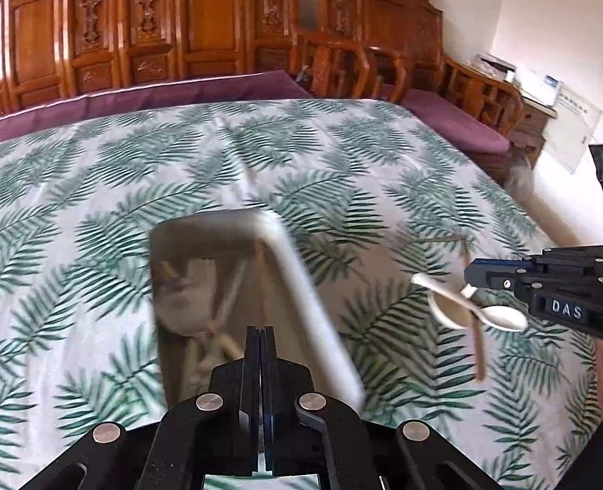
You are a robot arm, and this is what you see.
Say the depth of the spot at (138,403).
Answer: 20.6 cm.
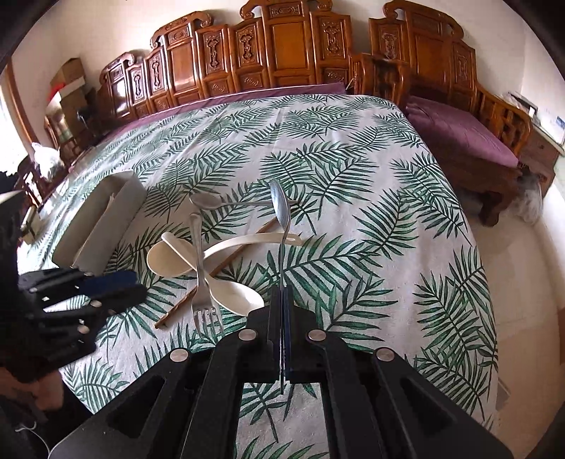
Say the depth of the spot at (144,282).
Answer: 22.5 cm.
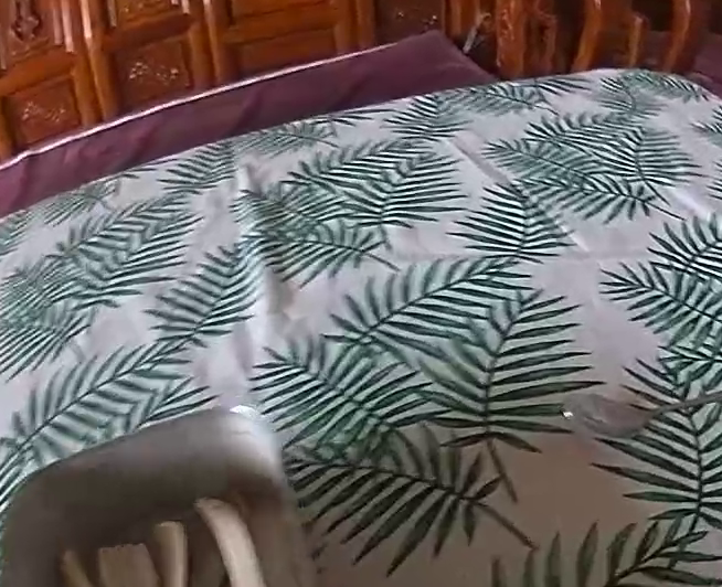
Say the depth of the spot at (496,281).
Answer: 40.2 cm.
